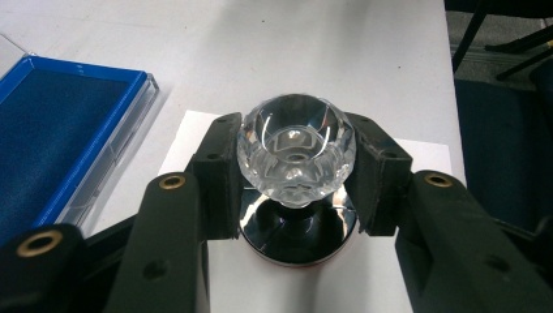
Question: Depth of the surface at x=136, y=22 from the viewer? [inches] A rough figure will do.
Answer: 9

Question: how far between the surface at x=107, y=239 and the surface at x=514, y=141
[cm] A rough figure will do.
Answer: 30

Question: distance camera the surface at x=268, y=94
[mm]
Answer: 173

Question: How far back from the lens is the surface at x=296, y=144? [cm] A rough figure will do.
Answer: 7

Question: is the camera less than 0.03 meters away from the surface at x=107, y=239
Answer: No

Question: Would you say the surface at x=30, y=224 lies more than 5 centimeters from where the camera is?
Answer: Yes

